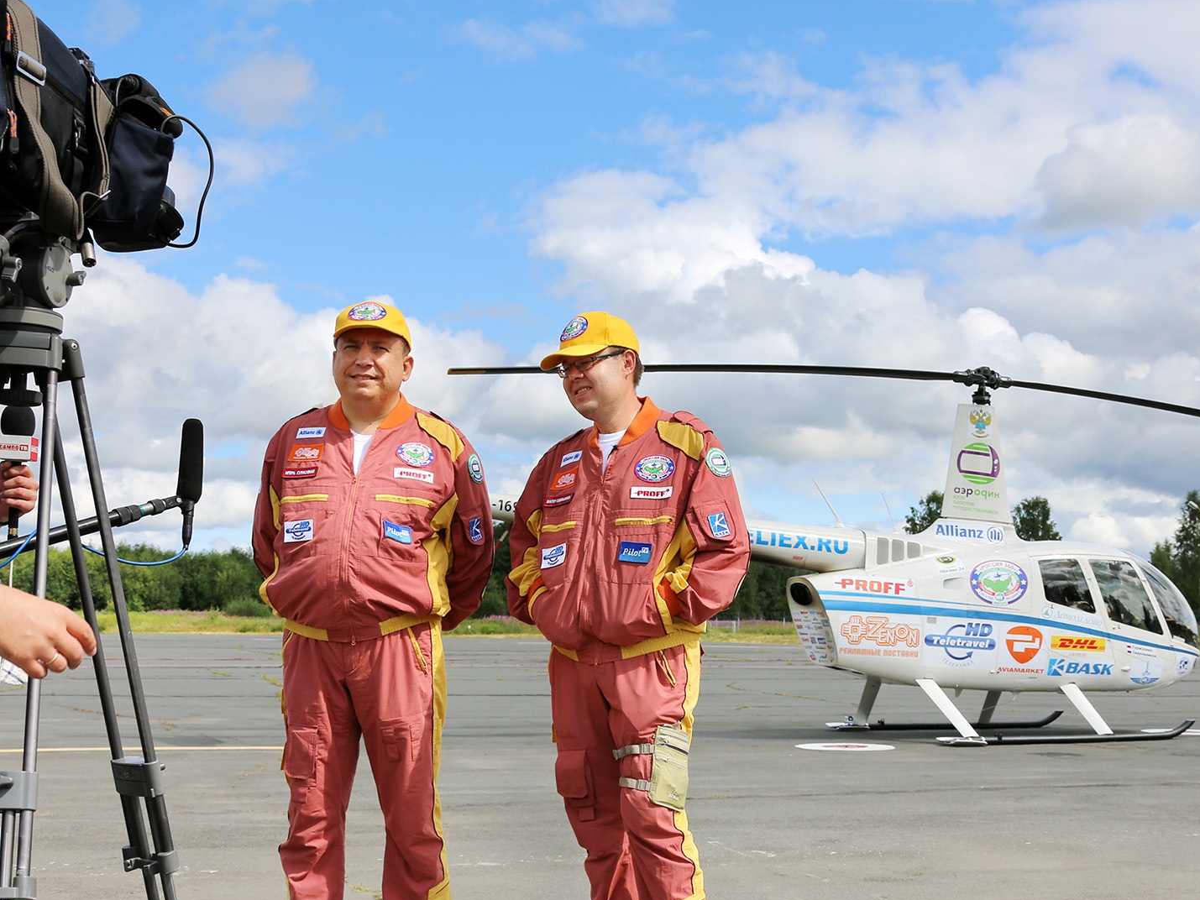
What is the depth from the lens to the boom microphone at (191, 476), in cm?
318.8
